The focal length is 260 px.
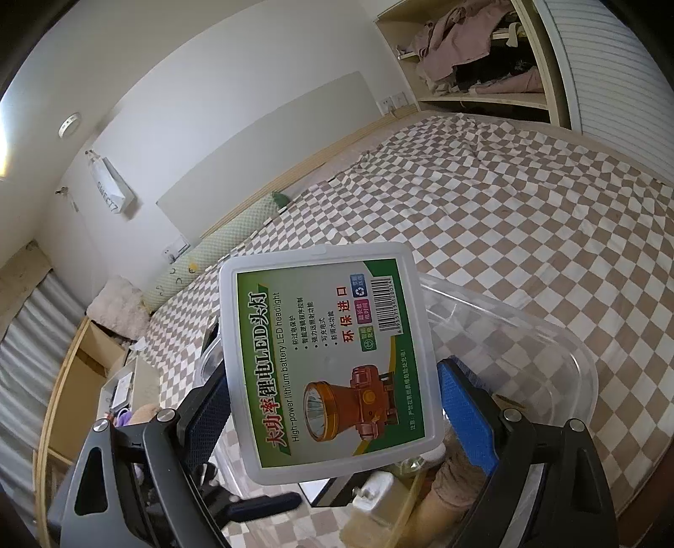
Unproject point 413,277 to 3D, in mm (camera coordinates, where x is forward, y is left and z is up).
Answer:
(111, -32, 6)

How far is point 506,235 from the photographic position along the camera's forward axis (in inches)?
17.04

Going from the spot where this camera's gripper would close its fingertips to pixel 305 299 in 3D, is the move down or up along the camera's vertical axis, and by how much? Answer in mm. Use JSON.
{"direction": "up", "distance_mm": 33}

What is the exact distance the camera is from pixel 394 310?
0.347 ft

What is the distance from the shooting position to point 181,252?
3.801 ft

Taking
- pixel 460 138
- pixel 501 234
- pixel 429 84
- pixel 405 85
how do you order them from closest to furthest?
pixel 501 234
pixel 460 138
pixel 429 84
pixel 405 85

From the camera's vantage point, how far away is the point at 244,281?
0.100 meters

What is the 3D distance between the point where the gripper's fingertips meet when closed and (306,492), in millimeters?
183

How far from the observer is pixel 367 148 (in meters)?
1.036

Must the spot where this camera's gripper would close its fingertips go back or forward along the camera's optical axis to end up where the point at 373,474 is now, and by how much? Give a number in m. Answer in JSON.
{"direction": "forward", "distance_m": 0.075}

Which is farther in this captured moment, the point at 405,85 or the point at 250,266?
the point at 405,85

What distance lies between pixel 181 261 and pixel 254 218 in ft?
1.458

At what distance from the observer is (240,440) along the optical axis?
0.277 ft

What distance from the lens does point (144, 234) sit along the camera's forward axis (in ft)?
3.372

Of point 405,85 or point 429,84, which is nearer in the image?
point 429,84

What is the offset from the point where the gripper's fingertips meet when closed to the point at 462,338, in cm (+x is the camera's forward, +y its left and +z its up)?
(23.2, -18.6, -3.7)

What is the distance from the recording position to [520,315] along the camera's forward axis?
1.073 feet

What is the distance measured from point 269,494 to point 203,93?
137.1 centimetres

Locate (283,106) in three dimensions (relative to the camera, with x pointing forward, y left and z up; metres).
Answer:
(0.941, 0.252, 0.827)

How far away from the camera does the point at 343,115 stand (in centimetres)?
104.4

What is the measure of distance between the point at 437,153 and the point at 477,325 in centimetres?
65.5

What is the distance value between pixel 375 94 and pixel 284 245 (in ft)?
2.983

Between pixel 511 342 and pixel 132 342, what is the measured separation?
1.466 m

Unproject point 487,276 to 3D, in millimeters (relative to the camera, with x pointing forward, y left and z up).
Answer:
(406, -260, 24)

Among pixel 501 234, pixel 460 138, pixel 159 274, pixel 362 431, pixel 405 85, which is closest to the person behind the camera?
pixel 362 431

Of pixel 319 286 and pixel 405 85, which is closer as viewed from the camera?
pixel 319 286

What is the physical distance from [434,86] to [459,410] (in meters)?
1.327
